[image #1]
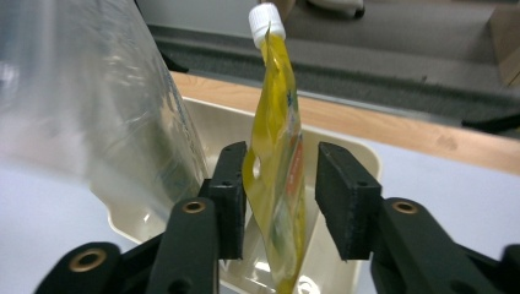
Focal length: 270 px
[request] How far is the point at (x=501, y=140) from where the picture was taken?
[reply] 0.35 meters
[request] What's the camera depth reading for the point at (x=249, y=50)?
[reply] 1.51 meters
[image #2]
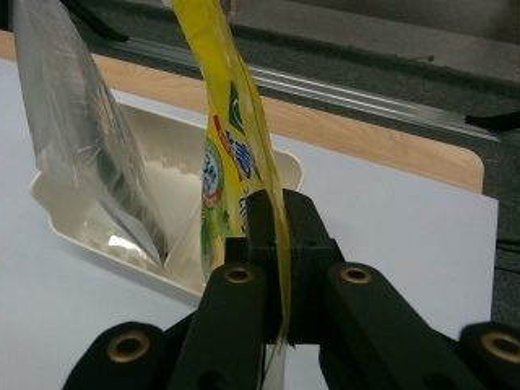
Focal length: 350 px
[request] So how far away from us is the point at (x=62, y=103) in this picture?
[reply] 0.17 meters
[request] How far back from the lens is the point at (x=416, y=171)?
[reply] 0.44 meters
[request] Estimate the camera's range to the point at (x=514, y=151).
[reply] 1.15 meters
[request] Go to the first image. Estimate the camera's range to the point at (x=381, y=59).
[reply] 1.36 meters
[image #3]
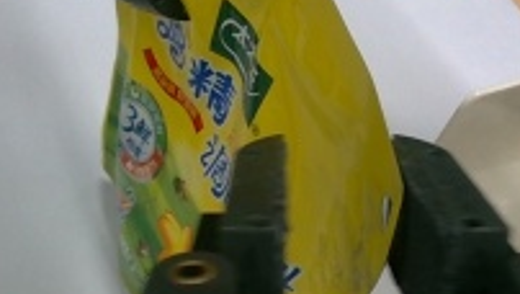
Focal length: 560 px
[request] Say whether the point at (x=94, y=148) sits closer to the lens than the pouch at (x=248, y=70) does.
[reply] no
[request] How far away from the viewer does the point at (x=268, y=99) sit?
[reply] 0.12 meters
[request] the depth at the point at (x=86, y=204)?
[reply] 0.30 meters
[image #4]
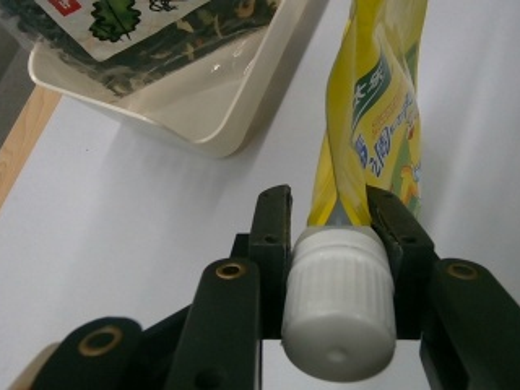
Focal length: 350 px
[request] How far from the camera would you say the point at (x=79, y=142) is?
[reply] 0.35 meters
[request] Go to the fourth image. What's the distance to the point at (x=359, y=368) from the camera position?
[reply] 0.07 meters
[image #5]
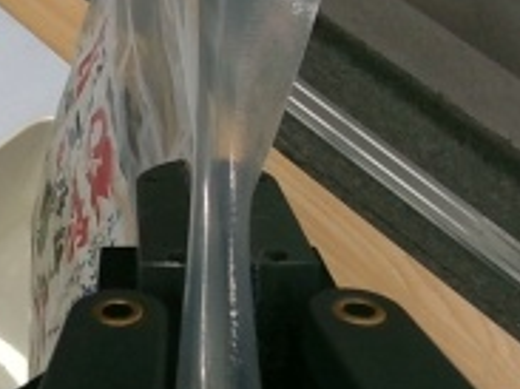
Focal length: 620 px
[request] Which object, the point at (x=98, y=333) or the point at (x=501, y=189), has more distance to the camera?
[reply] the point at (x=501, y=189)
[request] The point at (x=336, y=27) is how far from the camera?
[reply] 1.44 meters
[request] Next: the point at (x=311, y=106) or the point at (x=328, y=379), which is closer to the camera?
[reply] the point at (x=328, y=379)
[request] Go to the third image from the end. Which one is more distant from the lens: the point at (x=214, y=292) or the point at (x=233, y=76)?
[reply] the point at (x=233, y=76)
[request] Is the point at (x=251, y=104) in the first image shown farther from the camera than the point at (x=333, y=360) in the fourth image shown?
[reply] yes
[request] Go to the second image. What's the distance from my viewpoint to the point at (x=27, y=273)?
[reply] 0.37 meters
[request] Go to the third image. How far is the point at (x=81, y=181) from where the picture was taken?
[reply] 0.31 meters
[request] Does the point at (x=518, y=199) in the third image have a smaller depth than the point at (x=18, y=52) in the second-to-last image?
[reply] yes
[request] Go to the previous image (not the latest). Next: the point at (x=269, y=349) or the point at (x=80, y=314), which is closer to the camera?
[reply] the point at (x=269, y=349)
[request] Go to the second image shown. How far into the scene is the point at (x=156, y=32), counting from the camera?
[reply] 1.46 meters
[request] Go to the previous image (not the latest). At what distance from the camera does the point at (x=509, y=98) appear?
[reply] 0.24 meters
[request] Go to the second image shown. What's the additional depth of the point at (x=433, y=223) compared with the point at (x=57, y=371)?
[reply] 0.07 meters
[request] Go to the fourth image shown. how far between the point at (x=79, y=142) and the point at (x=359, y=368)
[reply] 0.35 meters
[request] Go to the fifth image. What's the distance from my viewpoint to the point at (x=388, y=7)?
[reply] 1.52 meters
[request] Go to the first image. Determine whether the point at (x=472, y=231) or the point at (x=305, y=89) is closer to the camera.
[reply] the point at (x=472, y=231)
